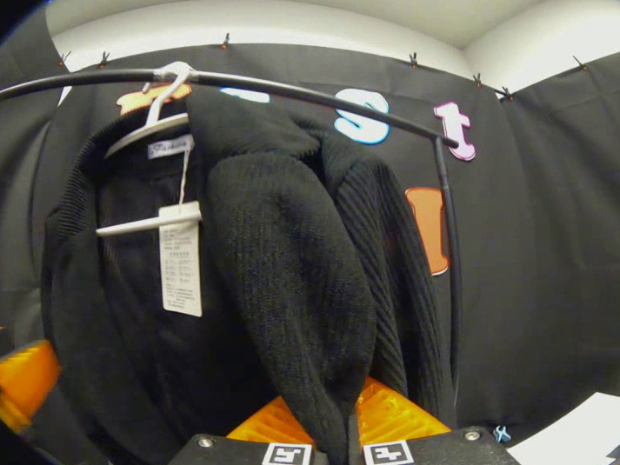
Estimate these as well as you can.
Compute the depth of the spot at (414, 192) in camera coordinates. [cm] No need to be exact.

Its depth is about 82 centimetres.

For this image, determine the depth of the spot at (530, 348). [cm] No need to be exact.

It's about 88 centimetres away.

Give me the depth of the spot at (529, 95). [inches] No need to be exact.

I'd say 36 inches.

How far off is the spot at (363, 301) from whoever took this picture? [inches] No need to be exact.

Estimated at 4 inches.

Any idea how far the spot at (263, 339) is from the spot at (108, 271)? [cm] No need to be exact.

My estimate is 22 centimetres.

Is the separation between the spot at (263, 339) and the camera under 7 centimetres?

no

